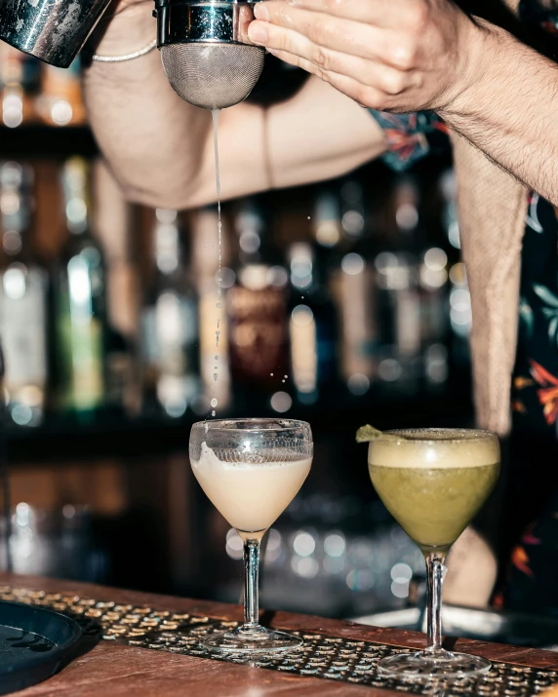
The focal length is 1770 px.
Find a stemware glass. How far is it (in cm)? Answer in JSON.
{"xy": [434, 519], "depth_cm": 116.3}
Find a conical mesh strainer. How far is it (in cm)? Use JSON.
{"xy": [213, 72], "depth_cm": 116.6}
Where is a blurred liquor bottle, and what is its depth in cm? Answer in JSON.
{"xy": [79, 303], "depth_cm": 215.1}
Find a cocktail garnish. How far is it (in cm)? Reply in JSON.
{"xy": [373, 435], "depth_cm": 116.4}
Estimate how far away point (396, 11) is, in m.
1.09
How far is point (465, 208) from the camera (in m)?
1.50
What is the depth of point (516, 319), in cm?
147.6
